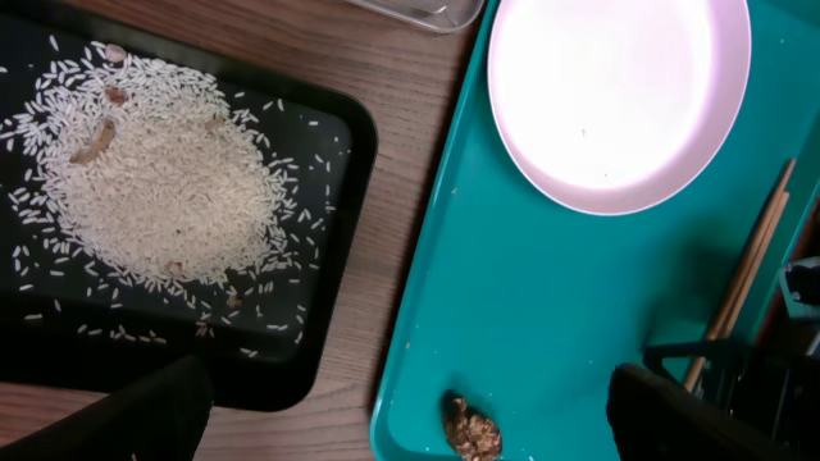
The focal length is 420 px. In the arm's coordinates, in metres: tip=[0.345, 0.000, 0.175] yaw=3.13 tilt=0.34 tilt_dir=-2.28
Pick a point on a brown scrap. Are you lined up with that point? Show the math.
Brown scrap: at (83, 158)
Going straight down, the gripper lands at: (352, 238)
Gap right in the picture ≈ -0.143 m
Gap up in the picture ≈ 0.045 m
Picture right, in the arm's axes = (cos(yaw), sin(yaw)) = (cos(3.13), sin(3.13)) = (-1.000, 0.012)
Picture up, in the arm's axes = (-sin(yaw), cos(yaw)) = (-0.012, -1.000)
Move = gap right * picture right + gap up * picture up = -0.143 * (-1.000, 0.012) + 0.045 * (-0.012, -1.000) = (0.142, -0.047) m
Goal = tip + move = (0.345, 0.000) + (0.142, -0.047) = (0.487, -0.047) m
Distance to move = sqrt(0.142^2 + (-0.047)^2) = 0.150 m
Lined up (within 0.02 m)? 0.150 >= 0.02, so no
